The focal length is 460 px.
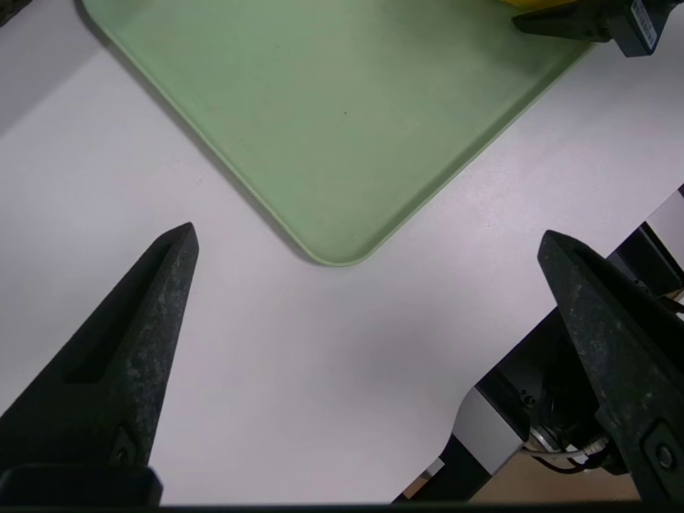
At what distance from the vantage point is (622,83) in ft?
1.213

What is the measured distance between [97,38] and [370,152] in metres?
0.201

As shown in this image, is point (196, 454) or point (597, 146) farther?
point (597, 146)

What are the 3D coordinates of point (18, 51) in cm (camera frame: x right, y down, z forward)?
(-21.3, -13.5, 29.7)

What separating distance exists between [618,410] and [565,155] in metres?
0.321

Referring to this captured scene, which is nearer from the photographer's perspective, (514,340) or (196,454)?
(196,454)

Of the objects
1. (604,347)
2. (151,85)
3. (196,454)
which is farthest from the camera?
(196,454)

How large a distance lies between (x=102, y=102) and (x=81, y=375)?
0.289 metres

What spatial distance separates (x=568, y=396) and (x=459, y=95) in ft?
1.207

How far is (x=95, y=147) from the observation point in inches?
12.20

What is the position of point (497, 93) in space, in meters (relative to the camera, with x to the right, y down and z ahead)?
(0.119, -0.124, 0.352)

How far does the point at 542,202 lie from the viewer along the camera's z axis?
0.368 meters

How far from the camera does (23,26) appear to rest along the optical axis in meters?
0.296

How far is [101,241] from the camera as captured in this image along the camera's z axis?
316 millimetres

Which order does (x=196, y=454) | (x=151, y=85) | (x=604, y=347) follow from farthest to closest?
(x=196, y=454), (x=151, y=85), (x=604, y=347)

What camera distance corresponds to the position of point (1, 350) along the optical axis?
0.311m

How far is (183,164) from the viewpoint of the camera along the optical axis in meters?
0.320

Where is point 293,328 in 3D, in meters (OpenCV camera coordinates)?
(-0.036, 0.054, 0.343)

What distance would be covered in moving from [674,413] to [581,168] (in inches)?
13.35

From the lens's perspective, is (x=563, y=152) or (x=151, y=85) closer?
(x=151, y=85)

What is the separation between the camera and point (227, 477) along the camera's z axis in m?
0.345

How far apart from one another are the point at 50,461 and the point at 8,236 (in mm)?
310

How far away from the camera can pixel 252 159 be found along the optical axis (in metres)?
0.326
